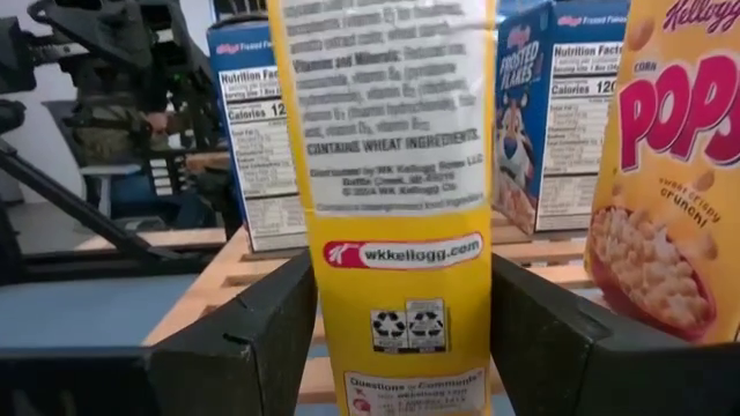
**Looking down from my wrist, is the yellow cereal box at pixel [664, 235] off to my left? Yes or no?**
No

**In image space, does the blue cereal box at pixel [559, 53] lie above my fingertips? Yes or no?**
Yes.

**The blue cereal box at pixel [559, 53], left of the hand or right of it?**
Right, no doubt.

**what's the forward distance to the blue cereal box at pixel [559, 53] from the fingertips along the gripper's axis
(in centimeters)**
Around 9.3 centimeters forward.

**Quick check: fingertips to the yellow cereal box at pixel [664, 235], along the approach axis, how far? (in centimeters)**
1.7 centimeters in the pointing direction.

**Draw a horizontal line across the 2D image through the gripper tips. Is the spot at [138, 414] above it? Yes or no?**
No.

